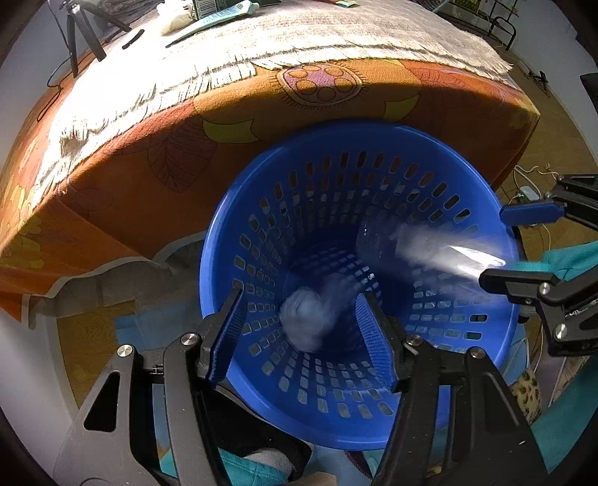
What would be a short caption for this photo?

Grippers working over a plastic basket

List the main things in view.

Blue basket, black grippers, table, orange tablecloth, fringed white cloth, small tripod, cables

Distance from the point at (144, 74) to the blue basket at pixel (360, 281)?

39.5 cm

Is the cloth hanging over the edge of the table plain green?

No, it is mostly orange with a pattern.

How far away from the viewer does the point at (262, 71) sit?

12.5 cm

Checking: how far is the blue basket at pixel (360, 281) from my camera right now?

36.3 cm

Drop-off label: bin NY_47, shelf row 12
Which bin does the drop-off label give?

NY_47

